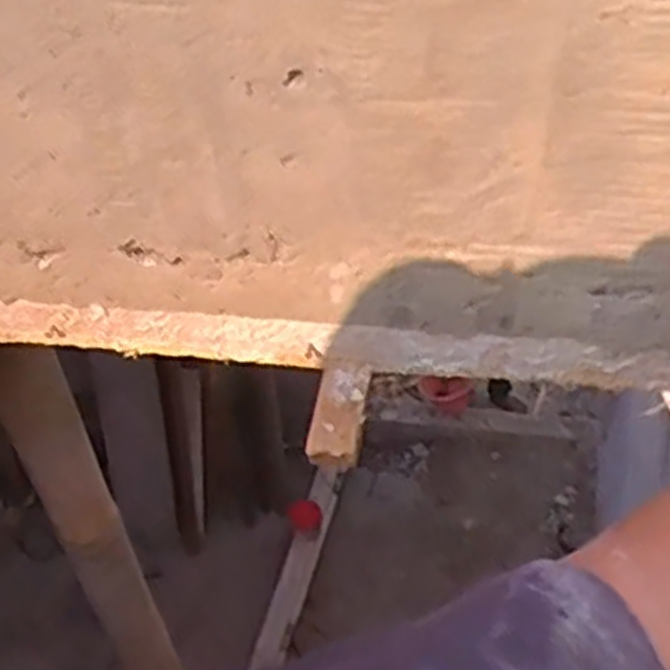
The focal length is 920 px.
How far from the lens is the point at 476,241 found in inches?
16.20

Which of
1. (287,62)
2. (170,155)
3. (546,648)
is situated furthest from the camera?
(170,155)

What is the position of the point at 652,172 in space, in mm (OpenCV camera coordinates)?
(127, -65, 366)

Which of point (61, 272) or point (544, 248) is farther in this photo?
point (61, 272)

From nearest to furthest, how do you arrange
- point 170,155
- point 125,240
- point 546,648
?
point 546,648
point 170,155
point 125,240

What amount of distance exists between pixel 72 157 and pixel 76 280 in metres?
0.087

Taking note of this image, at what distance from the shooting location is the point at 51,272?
0.483 meters

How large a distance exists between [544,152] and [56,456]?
50.0cm

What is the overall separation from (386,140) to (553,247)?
0.091 metres

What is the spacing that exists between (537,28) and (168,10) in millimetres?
138

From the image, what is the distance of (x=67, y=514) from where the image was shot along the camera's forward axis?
80.4 centimetres

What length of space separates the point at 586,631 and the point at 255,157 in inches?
9.31

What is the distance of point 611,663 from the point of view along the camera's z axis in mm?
252

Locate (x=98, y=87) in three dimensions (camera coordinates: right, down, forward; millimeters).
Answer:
(-99, -104, 387)

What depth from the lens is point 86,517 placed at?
2.689 feet

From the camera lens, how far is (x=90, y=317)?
1.652 feet

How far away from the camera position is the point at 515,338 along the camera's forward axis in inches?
18.01

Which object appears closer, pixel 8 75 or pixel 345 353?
pixel 8 75

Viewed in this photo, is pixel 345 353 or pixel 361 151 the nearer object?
pixel 361 151

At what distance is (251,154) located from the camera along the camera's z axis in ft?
1.300

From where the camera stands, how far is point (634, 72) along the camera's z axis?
33.3cm

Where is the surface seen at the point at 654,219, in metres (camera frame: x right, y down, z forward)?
(0.134, -0.049, 0.386)

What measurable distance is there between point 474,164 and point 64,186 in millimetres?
193
